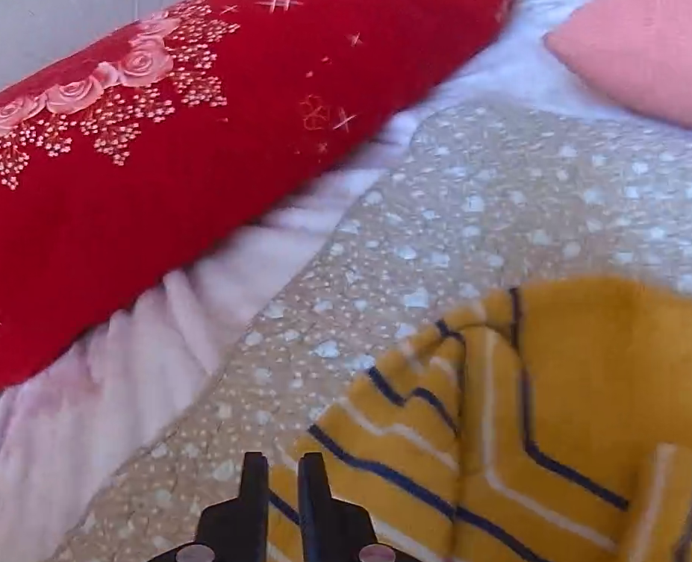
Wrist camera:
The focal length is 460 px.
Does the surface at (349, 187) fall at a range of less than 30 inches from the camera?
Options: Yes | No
Yes
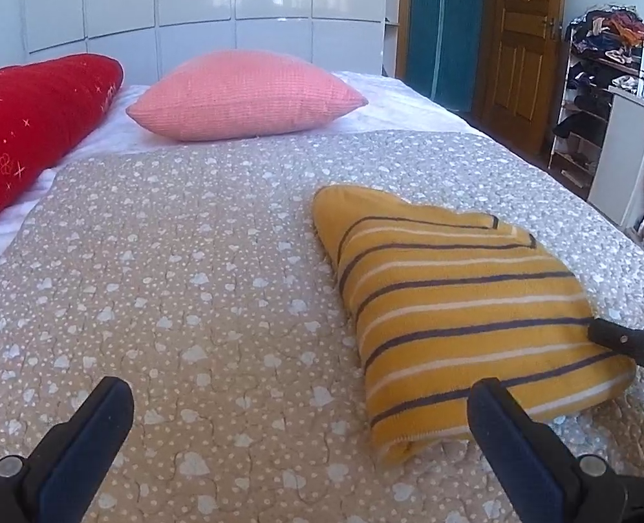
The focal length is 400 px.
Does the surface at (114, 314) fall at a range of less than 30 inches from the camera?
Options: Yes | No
Yes
